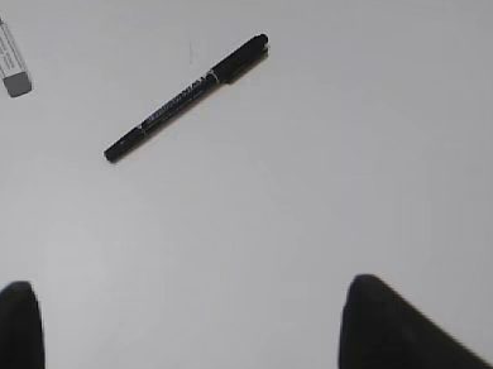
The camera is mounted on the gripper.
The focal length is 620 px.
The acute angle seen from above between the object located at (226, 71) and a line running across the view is 44 degrees.
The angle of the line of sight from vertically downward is 29 degrees.
